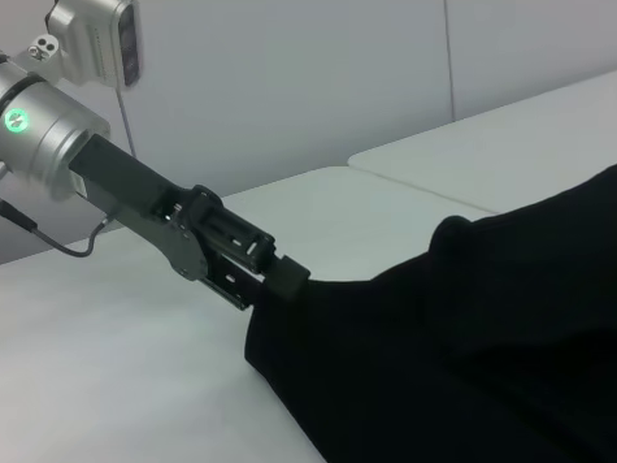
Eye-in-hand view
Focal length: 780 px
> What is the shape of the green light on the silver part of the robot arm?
The green light is circular.
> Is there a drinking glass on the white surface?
No, there is no drinking glass on the white surface.
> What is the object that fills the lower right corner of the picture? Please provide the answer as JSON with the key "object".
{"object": "black cloth"}
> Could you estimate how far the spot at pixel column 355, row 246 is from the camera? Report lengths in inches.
25.2 inches from the camera.
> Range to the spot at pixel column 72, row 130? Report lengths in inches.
It's about 17.2 inches away.
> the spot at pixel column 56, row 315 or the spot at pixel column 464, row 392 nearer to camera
The spot at pixel column 464, row 392 sits closer.
